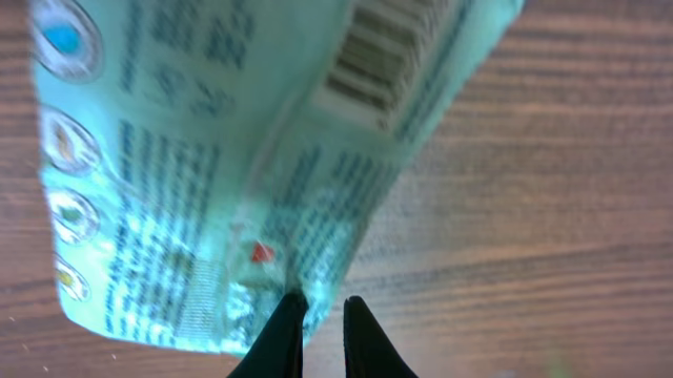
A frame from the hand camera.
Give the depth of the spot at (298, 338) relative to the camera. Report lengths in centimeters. Estimated at 8 cm.
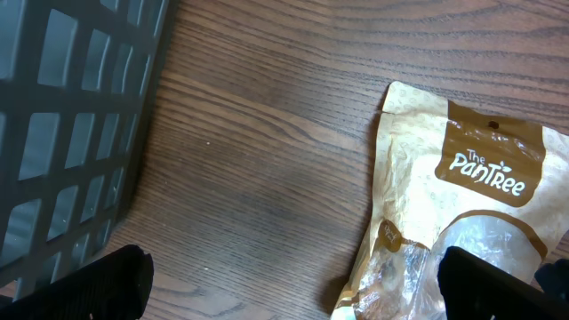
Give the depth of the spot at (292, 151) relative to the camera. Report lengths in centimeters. Estimated at 23 cm.
